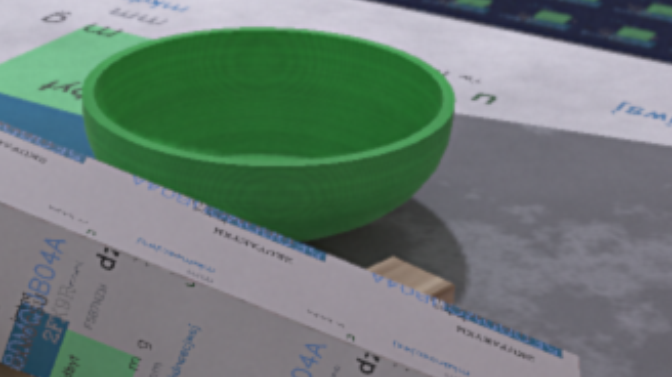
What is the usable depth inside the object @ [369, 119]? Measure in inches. 1.7
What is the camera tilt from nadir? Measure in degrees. 65
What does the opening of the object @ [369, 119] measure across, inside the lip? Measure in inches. 5.2
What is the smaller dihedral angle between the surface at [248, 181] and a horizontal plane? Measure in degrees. 87
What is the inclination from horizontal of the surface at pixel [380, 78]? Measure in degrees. 80
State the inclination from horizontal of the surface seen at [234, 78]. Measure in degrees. 68
